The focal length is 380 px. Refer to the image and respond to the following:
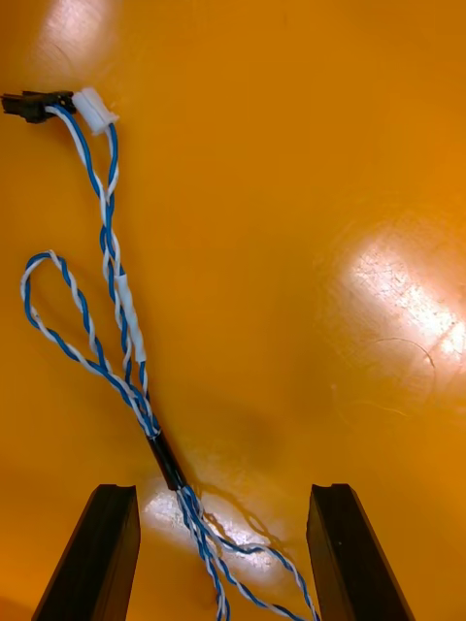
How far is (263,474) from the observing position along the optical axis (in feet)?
0.393

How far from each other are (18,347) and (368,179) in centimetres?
10.0

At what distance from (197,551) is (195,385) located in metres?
0.063

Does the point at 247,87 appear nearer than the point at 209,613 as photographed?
Yes

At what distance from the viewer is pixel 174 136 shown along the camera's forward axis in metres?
0.089

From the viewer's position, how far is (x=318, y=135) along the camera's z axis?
0.092m

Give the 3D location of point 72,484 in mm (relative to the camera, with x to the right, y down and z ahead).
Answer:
(-46, 53, 115)

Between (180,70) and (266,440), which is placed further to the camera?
(266,440)

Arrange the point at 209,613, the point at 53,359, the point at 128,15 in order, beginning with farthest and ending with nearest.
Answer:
1. the point at 209,613
2. the point at 53,359
3. the point at 128,15

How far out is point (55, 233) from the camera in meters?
0.093

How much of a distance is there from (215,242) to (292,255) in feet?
0.067

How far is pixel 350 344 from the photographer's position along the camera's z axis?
0.109 metres

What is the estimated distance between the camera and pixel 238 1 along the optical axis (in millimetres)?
82

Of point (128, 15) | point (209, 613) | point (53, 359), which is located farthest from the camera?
point (209, 613)

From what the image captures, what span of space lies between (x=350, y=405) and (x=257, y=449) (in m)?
0.031

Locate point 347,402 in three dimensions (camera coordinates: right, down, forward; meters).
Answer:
(0.037, 0.028, 0.115)

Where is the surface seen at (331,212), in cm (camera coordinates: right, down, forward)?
(2.7, -2.5, 9.8)

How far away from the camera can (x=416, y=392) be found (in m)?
0.116

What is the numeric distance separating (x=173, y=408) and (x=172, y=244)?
4.7 cm

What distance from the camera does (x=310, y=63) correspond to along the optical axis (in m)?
0.087

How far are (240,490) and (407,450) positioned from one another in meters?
0.055

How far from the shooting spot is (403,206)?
0.325 feet
